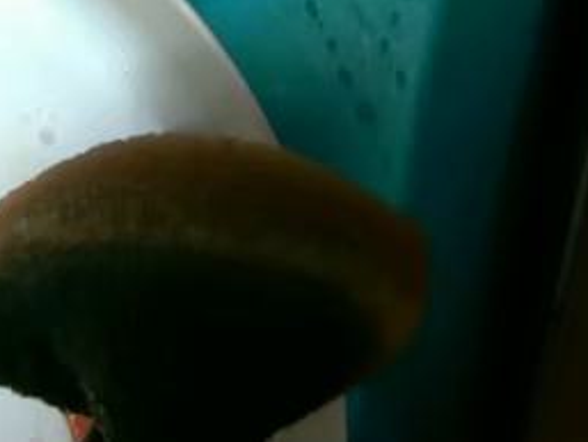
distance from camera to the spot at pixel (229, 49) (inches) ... 5
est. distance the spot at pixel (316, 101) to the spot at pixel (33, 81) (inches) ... 2
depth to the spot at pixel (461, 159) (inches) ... 5
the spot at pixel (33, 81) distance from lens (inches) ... 5
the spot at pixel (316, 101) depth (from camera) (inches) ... 5
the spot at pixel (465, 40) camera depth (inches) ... 5
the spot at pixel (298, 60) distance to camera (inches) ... 5
